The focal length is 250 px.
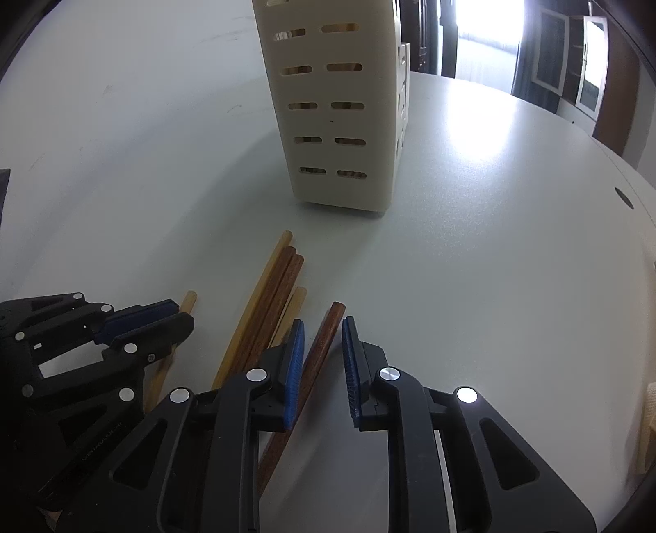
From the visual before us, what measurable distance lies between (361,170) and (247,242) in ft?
0.295

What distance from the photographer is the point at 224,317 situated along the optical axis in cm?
13.4

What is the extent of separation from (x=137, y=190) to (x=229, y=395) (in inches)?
12.67

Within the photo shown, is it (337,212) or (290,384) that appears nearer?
(290,384)

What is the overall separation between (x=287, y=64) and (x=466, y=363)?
0.600 ft

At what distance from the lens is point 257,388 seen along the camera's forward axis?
0.070 m

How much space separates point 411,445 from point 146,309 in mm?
140

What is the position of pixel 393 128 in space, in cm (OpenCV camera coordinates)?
(3.6, -7.8, 12.2)

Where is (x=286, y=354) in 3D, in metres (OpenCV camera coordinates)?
(-0.015, 0.032, 0.089)

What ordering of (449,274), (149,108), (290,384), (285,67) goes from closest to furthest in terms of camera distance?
(290,384) < (285,67) < (449,274) < (149,108)

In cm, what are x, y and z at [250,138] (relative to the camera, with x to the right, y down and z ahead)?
(-10.0, -16.8, 28.4)

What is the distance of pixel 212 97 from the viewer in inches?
21.18

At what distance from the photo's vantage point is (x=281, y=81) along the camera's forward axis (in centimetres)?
11.3

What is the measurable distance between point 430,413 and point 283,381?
0.152 ft

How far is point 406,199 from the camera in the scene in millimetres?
180

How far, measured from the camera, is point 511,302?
0.398 ft

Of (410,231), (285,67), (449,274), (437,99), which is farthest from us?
(437,99)

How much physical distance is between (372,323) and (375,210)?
0.263 feet

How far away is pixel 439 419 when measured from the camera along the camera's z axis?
0.064m

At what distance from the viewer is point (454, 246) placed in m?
0.150

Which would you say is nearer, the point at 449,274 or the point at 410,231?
the point at 449,274

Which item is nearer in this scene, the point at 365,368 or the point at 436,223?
the point at 365,368

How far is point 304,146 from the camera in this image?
14.5 centimetres
